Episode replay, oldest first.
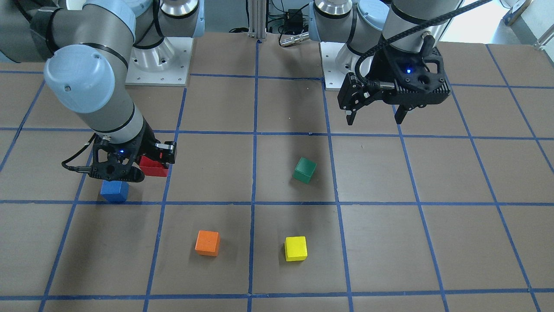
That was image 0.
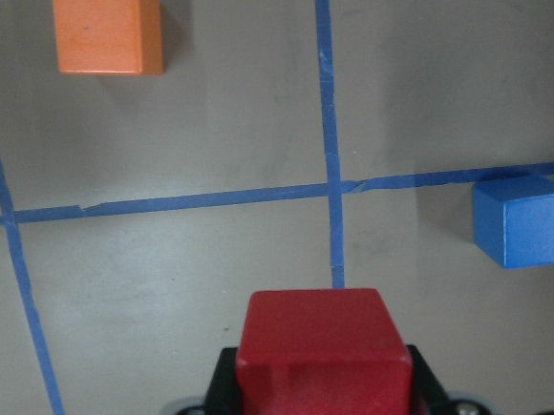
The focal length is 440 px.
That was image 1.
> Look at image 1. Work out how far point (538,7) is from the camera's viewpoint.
29.0 centimetres
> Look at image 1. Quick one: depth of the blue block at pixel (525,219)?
27.9 centimetres
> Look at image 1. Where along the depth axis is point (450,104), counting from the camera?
30.8 centimetres
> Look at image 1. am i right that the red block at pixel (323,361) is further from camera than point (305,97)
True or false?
false
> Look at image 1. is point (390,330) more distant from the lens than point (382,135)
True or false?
false
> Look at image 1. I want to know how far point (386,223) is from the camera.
33.2 centimetres
